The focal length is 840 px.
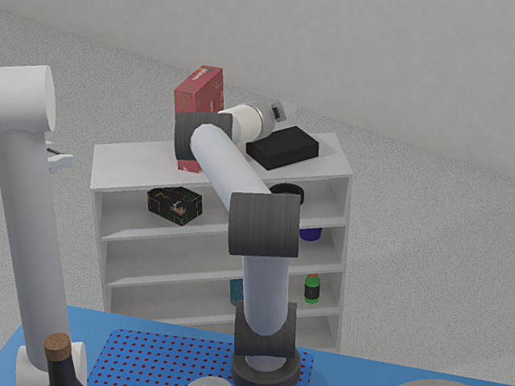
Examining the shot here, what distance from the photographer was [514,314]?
290.4 cm

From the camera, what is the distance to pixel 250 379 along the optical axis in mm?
1288

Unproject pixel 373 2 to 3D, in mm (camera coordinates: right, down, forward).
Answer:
(528, -864, 3798)

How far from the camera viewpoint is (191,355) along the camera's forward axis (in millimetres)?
1382

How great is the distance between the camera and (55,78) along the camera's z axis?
15.239 ft

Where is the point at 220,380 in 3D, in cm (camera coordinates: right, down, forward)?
(-5.3, 26.4, 117.7)

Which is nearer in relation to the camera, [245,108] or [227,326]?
[245,108]

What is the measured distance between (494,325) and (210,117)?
1.79m

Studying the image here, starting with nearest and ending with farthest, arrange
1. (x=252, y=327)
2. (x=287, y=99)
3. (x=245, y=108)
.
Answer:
1. (x=252, y=327)
2. (x=245, y=108)
3. (x=287, y=99)

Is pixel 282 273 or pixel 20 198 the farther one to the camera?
pixel 282 273

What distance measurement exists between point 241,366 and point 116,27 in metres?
3.97

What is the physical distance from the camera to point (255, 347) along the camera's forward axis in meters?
1.26

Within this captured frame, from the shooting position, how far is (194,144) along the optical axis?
138.3cm

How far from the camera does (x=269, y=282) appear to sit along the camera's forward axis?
1.17 metres

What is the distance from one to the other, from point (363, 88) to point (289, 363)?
2860 millimetres

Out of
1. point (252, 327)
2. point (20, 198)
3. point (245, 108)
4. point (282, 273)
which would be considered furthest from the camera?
point (245, 108)

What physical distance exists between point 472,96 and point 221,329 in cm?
173.9

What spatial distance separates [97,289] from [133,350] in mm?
1666

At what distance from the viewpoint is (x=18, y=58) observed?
192.69 inches

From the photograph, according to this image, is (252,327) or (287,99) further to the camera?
(287,99)

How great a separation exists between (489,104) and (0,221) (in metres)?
2.13

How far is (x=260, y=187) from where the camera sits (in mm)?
1164

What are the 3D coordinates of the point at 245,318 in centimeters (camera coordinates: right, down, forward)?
(-1.8, 19.0, 126.3)
